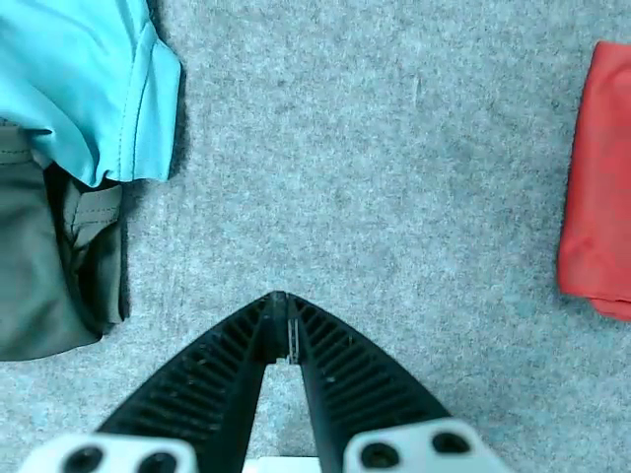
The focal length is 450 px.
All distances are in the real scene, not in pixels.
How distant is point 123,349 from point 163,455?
0.725ft

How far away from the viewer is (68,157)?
0.727ft

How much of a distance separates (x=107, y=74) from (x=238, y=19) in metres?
0.074

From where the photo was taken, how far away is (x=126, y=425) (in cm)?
8.1

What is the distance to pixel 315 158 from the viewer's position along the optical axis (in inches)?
9.99

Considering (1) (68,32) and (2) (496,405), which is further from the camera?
(2) (496,405)

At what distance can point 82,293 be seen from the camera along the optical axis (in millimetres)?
259

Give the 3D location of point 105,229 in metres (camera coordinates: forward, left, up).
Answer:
(0.255, 0.113, 0.001)

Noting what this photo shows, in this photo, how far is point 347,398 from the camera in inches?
3.47

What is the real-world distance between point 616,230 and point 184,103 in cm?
25.1

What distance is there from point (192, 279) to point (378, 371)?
18.8 cm

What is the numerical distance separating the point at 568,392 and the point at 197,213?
0.247 meters

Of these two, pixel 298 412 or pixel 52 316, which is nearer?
pixel 52 316

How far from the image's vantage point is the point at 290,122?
0.250 meters

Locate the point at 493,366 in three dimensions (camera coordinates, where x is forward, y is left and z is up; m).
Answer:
(0.270, -0.114, -0.081)

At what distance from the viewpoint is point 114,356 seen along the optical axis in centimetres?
27.4

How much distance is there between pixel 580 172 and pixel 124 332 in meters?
0.277

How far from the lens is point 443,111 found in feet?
0.820

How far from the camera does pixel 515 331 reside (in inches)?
10.52

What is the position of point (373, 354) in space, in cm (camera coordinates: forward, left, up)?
(10.1, -1.6, -2.8)
